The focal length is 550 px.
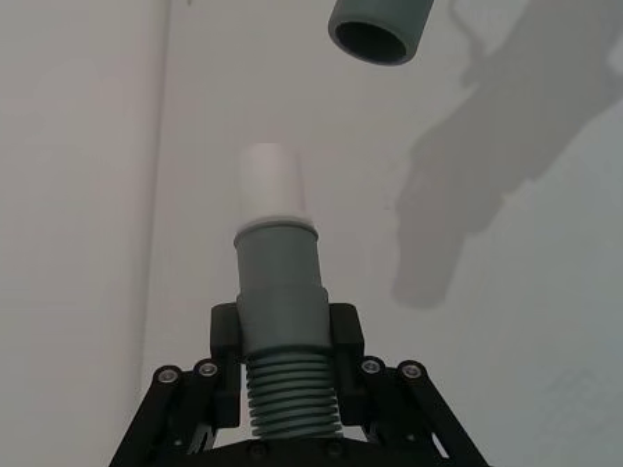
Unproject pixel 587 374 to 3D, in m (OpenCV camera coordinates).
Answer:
(0.097, 0.050, 0.198)

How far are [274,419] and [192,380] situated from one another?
2.3 cm

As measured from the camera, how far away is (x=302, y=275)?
0.150 meters

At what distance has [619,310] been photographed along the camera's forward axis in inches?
7.89

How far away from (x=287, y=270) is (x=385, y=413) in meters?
0.045

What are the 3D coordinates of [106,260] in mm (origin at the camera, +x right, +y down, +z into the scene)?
(-170, 22, 440)

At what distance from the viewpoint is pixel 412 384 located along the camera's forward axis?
5.37 inches

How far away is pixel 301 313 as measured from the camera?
0.475 ft

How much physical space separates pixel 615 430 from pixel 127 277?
35.6 cm

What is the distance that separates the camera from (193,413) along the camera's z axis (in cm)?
12.6

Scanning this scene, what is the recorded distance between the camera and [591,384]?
7.70 inches

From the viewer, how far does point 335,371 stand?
14.2cm

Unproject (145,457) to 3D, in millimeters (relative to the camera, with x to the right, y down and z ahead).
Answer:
(-35, 47, 111)

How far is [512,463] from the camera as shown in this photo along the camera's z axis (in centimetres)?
19.9

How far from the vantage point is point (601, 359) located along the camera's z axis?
0.646ft
